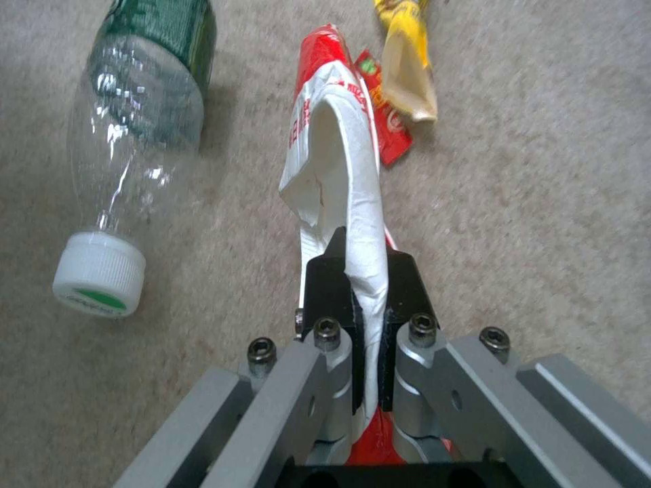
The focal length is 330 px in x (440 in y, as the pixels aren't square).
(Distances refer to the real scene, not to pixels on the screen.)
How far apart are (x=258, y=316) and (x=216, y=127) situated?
0.109 meters

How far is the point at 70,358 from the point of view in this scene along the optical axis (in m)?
0.151

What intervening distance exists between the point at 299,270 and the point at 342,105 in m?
0.078

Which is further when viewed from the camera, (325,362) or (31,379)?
(31,379)

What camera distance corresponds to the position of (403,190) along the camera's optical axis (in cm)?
21.0

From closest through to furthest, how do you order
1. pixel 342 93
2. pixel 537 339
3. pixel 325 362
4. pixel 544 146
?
pixel 325 362 < pixel 342 93 < pixel 537 339 < pixel 544 146

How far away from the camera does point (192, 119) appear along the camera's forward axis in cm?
18.7

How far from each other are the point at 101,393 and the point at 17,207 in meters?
0.106

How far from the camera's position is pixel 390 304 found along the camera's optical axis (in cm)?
10.3

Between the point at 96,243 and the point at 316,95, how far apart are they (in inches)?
4.15

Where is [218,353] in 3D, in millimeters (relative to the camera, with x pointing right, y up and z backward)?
(-54, -41, -161)

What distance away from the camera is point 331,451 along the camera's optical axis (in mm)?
92

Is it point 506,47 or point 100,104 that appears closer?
point 100,104

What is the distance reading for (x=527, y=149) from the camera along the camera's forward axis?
23.4cm

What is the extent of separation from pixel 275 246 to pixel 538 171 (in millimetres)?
181

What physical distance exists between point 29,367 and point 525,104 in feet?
1.087

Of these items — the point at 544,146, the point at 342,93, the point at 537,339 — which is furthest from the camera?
the point at 544,146

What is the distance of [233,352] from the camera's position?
0.162m

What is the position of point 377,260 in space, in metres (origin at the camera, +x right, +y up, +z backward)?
(0.017, -0.005, -0.112)

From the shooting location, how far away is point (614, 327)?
178mm

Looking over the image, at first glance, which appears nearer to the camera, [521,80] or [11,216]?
[11,216]

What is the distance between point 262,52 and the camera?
25.9 cm

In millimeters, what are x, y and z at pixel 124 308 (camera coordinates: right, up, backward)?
(-90, -22, -145)
